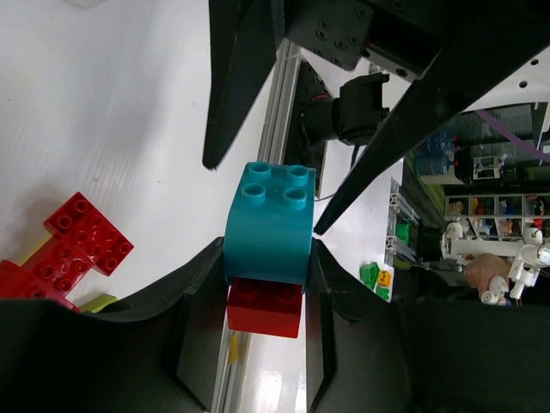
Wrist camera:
If the teal-blue lego near (x=270, y=221) were picked up and set down at the red lego near (x=77, y=223), which way would it have moved across the image: left or right?
left
The red lego near (x=77, y=223) is fixed. To meet it, should the teal-blue lego near (x=270, y=221) go farther from the camera or closer to the camera? Reply with one of those two words.
farther
Is the gripper opening of 2 centimeters wide enough to fit around the teal-blue lego near (x=270, y=221)?
nope
